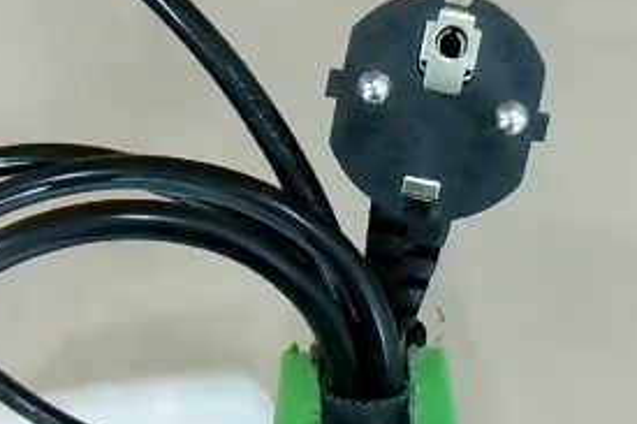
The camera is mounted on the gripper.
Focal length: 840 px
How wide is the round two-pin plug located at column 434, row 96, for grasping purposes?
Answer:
Looks like 3.2 cm.
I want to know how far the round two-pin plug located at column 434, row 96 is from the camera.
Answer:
Maybe 13.0 cm.
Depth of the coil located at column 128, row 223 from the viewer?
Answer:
It's 13.7 cm away.
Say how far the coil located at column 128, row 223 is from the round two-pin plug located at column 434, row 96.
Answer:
approx 5.5 cm
